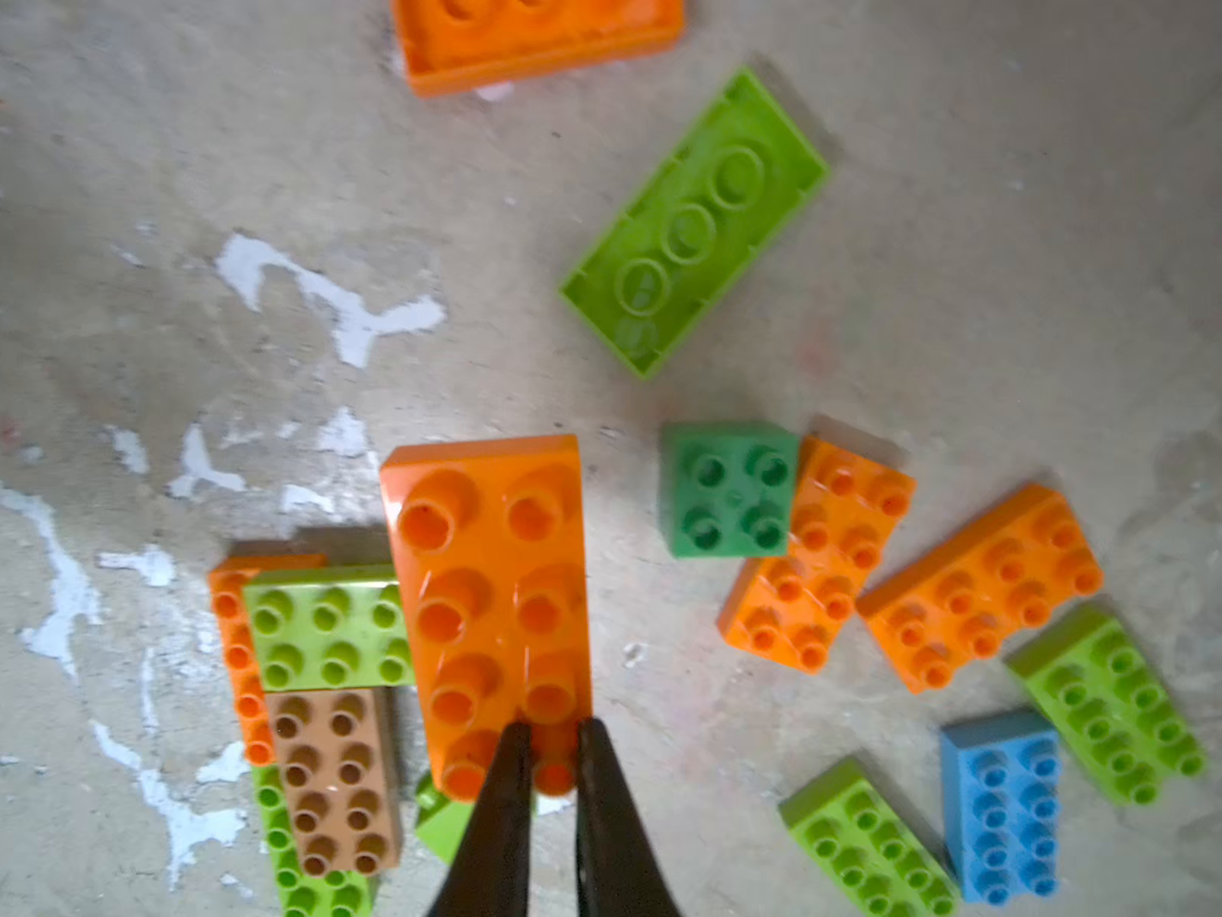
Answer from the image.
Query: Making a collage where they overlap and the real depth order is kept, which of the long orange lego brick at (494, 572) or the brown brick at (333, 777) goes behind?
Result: the brown brick
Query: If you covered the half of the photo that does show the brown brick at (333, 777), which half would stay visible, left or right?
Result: right
